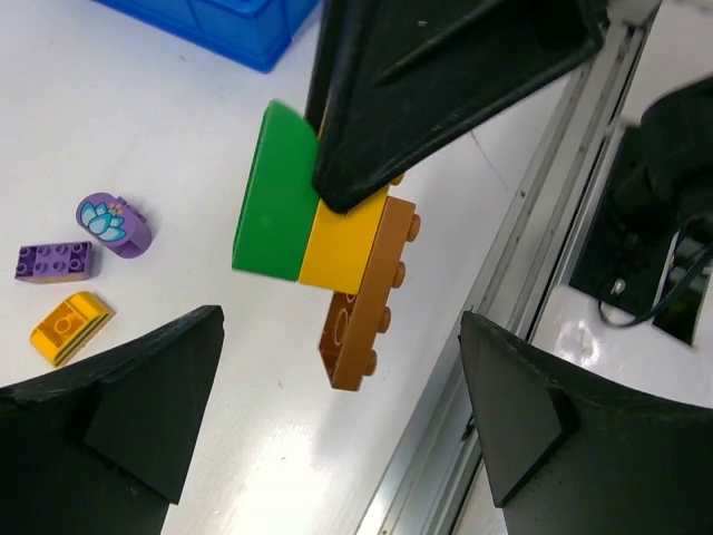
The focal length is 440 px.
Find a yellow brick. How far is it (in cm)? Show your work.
Position in the image: (340, 242)
Endpoints: (312, 226), (372, 242)
Span in the image = √((372 - 312)² + (242 - 226)²) = 62 px
Physical span ≈ 1.9 cm
Distance from the camera = focal length × physical span / span in the image = 440 × 1.9 / 62 = 13.5 cm
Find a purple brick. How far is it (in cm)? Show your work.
Position in the image: (52, 262)
Endpoints: (17, 265), (92, 260)
Span in the image = √((92 - 17)² + (265 - 260)²) = 75 px
Physical span ≈ 6.3 cm
Distance from the camera = focal length × physical span / span in the image = 440 × 6.3 / 75 = 37.0 cm
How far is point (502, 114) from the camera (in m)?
0.465
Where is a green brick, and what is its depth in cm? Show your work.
Position in the image: (281, 197)
Endpoints: (262, 273), (301, 117)
Span in the image = √((301 - 262)² + (273 - 117)²) = 161 px
Physical span ≈ 4.4 cm
Distance from the camera = focal length × physical span / span in the image = 440 × 4.4 / 161 = 12.0 cm
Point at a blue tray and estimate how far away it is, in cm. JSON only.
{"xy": [251, 32], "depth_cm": 43.1}
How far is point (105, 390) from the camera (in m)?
0.082
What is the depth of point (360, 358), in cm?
14.1
